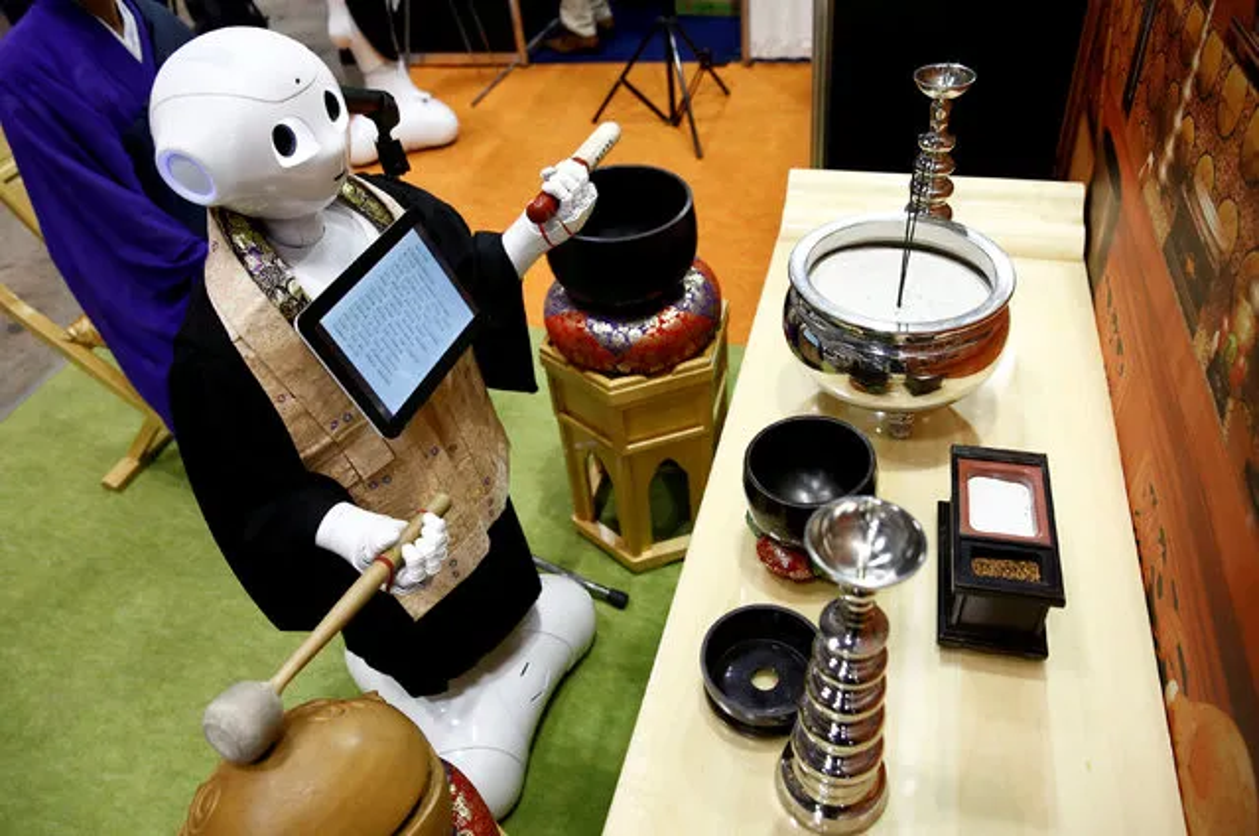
The camera is separated from the humanoid robot at (316, 436) by 1.5 m.
Comparing point (434, 359) with the silver candle stand at (848, 667), the object at greater depth is point (434, 359).
The segment joining the humanoid robot at (316, 436) and the silver candle stand at (848, 667) has a length of 0.7 m.
The distance from the camera to point (597, 340) is 1.9 m.
